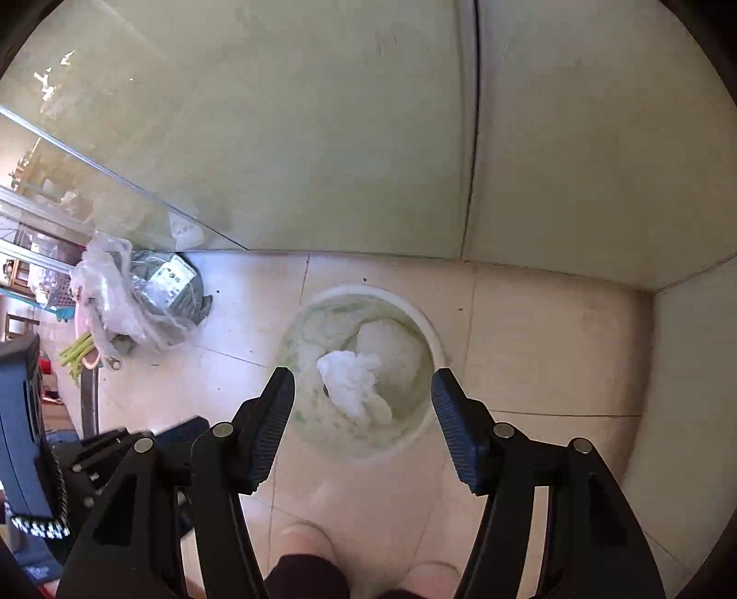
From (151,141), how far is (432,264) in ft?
1.14

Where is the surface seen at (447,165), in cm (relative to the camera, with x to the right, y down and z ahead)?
(5.0, -8.0, 14.3)

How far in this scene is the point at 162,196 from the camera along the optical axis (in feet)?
0.73

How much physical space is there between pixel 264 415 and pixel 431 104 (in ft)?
0.46

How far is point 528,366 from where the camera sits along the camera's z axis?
31.4 cm

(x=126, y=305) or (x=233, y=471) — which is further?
(x=126, y=305)

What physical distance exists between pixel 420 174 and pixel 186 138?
0.15 meters

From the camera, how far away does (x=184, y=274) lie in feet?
1.66

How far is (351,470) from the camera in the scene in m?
0.40

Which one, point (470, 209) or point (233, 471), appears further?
point (470, 209)

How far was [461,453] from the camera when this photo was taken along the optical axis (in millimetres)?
70

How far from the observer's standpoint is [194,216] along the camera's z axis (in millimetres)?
280

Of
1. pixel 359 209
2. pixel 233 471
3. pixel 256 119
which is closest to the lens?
pixel 233 471

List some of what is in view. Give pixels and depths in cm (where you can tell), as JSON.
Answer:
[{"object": "glass panel", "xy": [115, 152]}, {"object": "tissue", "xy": [353, 390]}, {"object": "plastic bags", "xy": [134, 295], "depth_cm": 41.4}]

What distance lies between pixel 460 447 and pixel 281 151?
179 millimetres

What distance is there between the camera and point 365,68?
8.4cm

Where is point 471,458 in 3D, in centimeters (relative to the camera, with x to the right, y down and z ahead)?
(3.0, 4.2, 6.4)

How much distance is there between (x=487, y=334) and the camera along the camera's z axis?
1.114 ft
